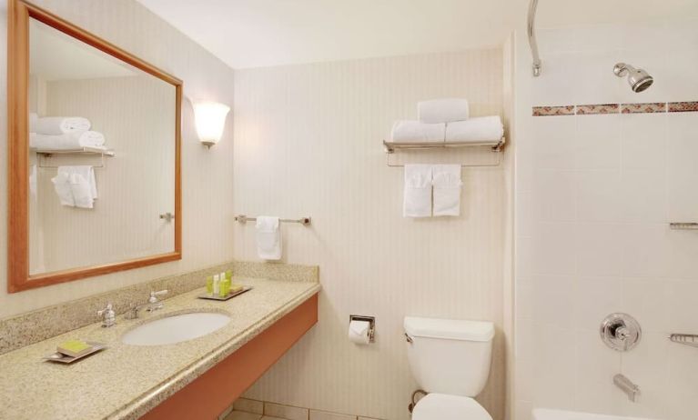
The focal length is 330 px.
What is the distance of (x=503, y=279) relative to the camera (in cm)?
189

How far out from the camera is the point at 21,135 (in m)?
1.10

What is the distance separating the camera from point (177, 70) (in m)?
1.80

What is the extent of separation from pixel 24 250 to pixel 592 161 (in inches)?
94.2

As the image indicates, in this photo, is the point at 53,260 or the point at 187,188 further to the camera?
the point at 187,188

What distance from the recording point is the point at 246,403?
224cm

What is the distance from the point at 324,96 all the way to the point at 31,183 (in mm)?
1493

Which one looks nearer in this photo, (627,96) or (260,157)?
(627,96)

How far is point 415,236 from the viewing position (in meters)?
2.01

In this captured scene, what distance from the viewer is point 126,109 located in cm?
150

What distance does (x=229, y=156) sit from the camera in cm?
224

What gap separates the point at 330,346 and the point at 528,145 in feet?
5.39

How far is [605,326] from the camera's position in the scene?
5.37ft

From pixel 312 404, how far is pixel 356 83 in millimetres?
2057

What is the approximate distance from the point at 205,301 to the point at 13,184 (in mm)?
889

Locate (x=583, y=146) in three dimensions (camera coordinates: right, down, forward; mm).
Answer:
(1173, -316, 1669)

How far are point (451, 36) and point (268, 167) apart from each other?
4.40 feet

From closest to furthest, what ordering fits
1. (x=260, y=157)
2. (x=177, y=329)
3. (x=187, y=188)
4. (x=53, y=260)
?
(x=53, y=260) → (x=177, y=329) → (x=187, y=188) → (x=260, y=157)

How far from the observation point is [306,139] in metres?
2.15

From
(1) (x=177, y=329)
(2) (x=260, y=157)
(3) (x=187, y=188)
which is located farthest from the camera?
(2) (x=260, y=157)

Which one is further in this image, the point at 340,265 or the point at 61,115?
the point at 340,265

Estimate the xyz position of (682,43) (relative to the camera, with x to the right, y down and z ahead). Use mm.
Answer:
(1588, -796, 1593)

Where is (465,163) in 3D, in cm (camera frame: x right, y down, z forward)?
(67, -27, 193)
